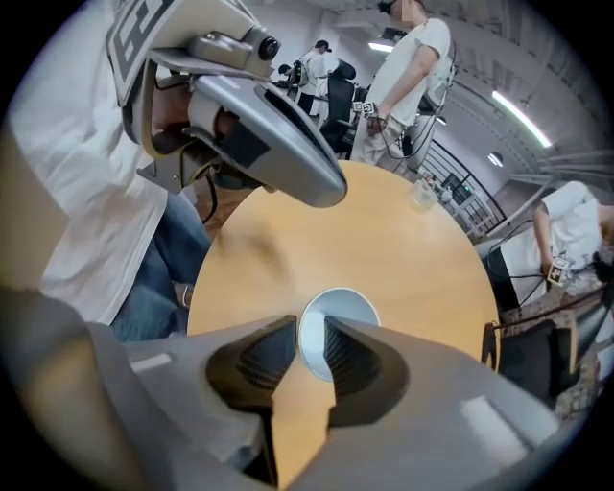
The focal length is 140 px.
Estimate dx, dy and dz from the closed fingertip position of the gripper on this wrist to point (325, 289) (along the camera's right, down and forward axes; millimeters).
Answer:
(34, 17, 114)

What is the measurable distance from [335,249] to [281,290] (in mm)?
120

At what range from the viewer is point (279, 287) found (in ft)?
0.675

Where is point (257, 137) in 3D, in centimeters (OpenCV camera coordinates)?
(-2.4, -5.1, 5.8)

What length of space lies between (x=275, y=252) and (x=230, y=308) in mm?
107

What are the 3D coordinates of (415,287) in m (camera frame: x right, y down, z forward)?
(0.230, 0.091, 0.262)

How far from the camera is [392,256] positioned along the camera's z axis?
289mm

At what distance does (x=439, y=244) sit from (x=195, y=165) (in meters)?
0.588

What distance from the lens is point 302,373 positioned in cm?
15.1

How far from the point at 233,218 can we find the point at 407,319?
37.1 centimetres

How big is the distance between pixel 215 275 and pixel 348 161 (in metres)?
0.537

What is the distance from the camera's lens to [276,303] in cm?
19.3

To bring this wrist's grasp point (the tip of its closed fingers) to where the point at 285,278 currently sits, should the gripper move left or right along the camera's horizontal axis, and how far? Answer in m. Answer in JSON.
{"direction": "left", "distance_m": 0.028}

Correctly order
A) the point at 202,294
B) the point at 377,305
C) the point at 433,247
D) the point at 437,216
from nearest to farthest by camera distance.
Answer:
the point at 202,294
the point at 377,305
the point at 433,247
the point at 437,216

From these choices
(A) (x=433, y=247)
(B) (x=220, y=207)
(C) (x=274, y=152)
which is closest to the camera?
(C) (x=274, y=152)

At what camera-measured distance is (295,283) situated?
0.703 feet

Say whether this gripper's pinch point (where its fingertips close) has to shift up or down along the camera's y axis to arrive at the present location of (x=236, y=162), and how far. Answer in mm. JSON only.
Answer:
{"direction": "up", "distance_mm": 99}

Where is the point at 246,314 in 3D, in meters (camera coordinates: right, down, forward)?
(-0.084, 0.094, 0.176)

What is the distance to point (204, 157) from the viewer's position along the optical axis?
0.276 feet

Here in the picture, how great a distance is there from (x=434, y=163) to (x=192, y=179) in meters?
5.261

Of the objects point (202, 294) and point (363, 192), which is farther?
point (363, 192)

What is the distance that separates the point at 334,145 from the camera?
1.438 metres

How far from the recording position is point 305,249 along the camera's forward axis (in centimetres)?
24.8

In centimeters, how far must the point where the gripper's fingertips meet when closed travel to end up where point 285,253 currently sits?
13.8

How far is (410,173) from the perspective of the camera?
301.5 centimetres

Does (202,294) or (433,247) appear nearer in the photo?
(202,294)

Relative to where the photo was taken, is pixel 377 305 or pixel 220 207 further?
pixel 220 207
